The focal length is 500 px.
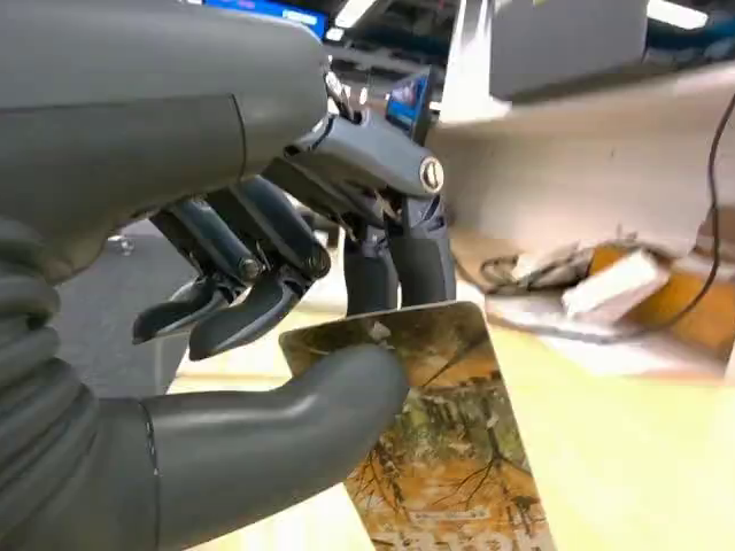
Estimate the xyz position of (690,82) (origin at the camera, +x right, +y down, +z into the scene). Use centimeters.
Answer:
(28.7, -17.2, 42.6)

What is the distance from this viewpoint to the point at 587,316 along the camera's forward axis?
19.20 inches

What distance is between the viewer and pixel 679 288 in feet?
1.480

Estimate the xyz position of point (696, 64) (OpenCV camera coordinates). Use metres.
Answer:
(0.292, -0.187, 0.426)

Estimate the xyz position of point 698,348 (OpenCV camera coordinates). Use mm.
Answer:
(295, 65, 426)

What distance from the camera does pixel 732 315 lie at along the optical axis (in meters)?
0.400

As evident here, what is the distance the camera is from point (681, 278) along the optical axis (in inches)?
17.74

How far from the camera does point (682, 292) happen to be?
44.8 centimetres

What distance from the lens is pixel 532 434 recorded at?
0.837 ft

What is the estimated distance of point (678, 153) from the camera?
0.637 m

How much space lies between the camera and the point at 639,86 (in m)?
0.481

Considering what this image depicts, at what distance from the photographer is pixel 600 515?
197 millimetres

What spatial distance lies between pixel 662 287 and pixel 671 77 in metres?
0.197
